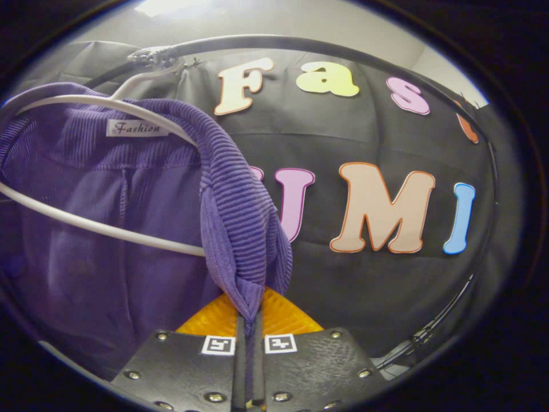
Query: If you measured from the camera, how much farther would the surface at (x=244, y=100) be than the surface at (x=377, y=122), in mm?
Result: 112 mm
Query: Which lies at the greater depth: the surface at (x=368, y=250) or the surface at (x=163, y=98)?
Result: the surface at (x=163, y=98)
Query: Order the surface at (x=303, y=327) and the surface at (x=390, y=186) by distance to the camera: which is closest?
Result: the surface at (x=303, y=327)
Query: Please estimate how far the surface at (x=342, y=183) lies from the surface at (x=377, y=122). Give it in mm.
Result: 290 mm
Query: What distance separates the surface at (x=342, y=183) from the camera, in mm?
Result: 502 mm
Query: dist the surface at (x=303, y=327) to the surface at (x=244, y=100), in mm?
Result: 756 mm
